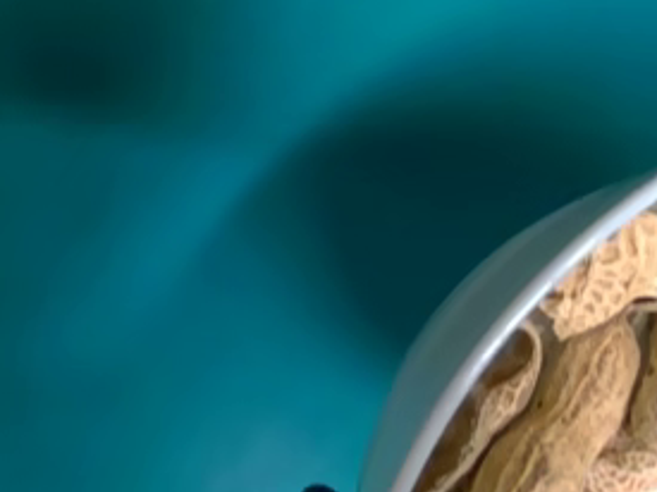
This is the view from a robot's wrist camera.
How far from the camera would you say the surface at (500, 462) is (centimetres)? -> Depth: 9.5 cm.
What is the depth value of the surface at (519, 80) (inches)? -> About 5.4 in from the camera.
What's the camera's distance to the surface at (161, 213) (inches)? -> 5.4 in from the camera.
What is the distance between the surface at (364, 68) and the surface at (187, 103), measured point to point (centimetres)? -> ~3.1 cm
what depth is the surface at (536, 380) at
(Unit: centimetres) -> The depth is 9.6 cm.
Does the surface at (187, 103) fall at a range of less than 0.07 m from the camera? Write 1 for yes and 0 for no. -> 0
